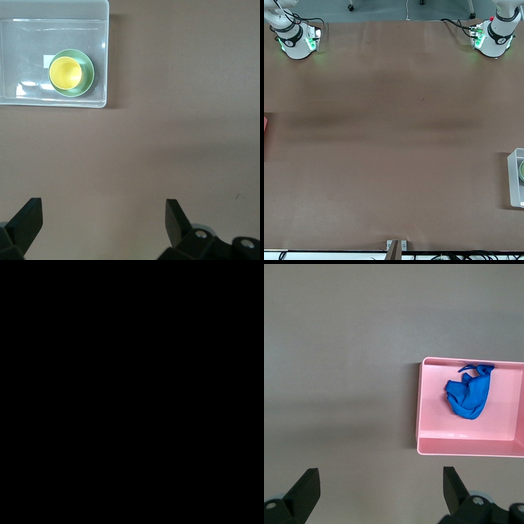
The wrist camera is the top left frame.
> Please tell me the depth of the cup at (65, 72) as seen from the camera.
roughly 50.8 cm
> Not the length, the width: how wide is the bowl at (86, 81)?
roughly 11.0 cm
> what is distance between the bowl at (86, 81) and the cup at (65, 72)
roughly 5.5 cm
